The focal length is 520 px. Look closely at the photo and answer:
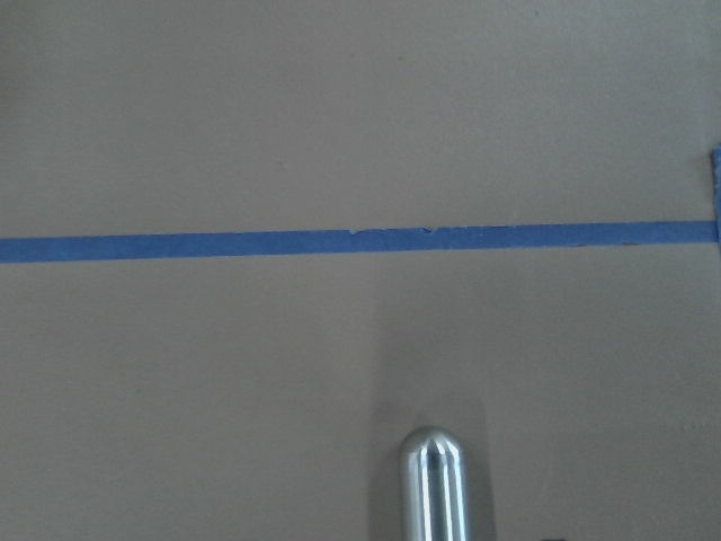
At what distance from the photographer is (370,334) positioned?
0.212 m

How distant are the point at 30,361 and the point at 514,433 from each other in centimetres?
19.1

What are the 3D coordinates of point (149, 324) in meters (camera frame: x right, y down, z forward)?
(-0.083, 0.020, 0.205)

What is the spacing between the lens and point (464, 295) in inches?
8.57

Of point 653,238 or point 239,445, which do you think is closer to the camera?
point 239,445

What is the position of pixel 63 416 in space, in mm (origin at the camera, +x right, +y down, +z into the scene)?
(-113, 54, 198)

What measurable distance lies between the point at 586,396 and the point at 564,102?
0.423ft

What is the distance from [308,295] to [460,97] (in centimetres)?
11.0

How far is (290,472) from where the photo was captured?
0.662ft

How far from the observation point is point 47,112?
8.43 inches

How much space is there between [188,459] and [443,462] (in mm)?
96

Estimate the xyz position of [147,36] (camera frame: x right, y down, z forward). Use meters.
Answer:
(-0.091, -0.101, 0.222)

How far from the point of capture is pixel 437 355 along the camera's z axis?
0.699 ft

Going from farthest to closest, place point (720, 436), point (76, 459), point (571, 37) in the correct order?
1. point (571, 37)
2. point (720, 436)
3. point (76, 459)

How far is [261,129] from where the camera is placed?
221mm

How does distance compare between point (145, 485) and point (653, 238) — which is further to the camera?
point (653, 238)

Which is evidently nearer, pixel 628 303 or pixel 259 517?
pixel 259 517

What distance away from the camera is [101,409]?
0.199m

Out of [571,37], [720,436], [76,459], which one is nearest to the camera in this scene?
[76,459]

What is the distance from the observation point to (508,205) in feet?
0.739

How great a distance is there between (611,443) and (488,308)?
7.4cm

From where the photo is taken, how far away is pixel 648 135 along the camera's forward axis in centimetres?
23.6

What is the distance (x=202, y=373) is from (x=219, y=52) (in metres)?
0.135
